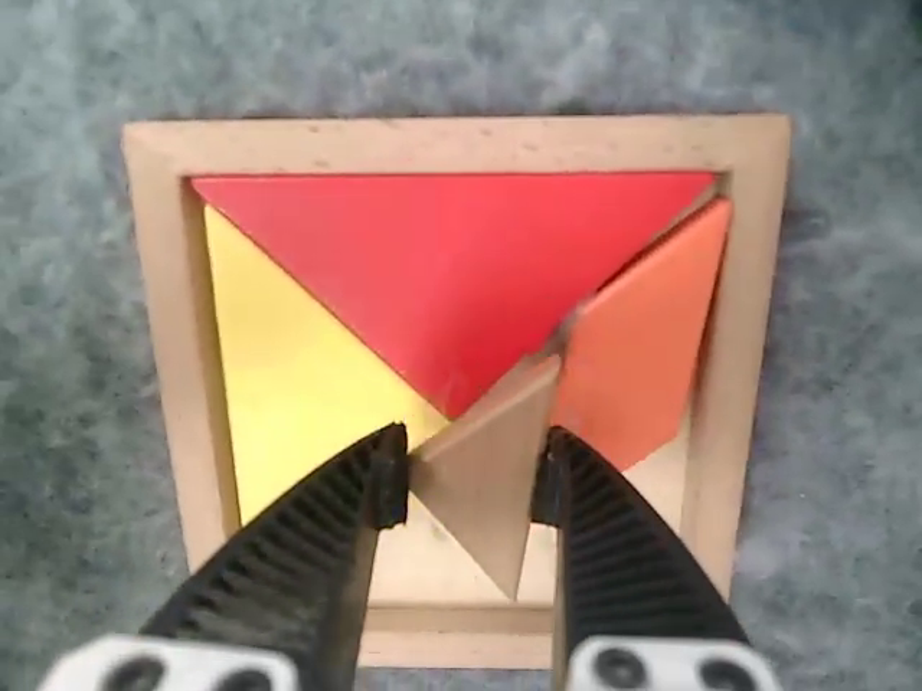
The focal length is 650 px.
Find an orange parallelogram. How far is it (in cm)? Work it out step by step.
Pixel: (641, 347)
Edges: (575, 314), (700, 341)
Apparent size = sqrt((700 - 575)^2 + (341 - 314)^2) = 128 px
True size ≈ 2.6 cm
Distance from the camera = focal length * true size / apparent size = 650 * 2.6 / 128 = 13.2 cm
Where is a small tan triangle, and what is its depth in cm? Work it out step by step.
Pixel: (489, 497)
Edges: (410, 455), (534, 478)
Apparent size = sqrt((534 - 410)^2 + (478 - 455)^2) = 126 px
True size ≈ 2.4 cm
Distance from the camera = focal length * true size / apparent size = 650 * 2.4 / 126 = 12.4 cm
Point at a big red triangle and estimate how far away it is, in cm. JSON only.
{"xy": [448, 259], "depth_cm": 13.3}
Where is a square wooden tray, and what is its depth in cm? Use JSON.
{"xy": [156, 331], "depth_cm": 14.3}
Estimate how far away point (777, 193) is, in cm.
12.6
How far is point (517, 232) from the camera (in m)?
0.130
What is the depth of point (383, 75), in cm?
13.1
